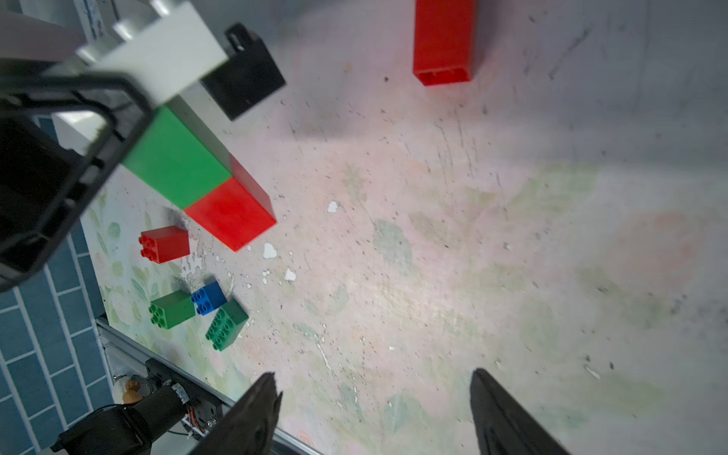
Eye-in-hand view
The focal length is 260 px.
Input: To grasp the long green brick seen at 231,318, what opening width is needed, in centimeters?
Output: 3.6 cm
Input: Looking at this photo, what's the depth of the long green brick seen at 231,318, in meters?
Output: 0.318 m
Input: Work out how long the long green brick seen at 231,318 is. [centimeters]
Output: 6.8 cm
